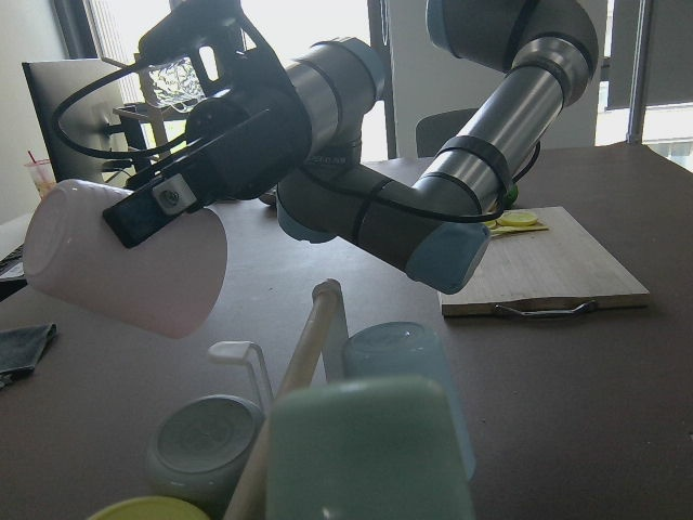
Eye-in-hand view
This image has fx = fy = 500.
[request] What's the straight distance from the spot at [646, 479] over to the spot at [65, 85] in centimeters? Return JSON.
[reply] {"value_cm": 115}
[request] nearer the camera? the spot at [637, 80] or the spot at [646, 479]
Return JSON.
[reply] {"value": "spot at [646, 479]"}
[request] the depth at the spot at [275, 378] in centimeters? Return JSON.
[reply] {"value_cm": 53}
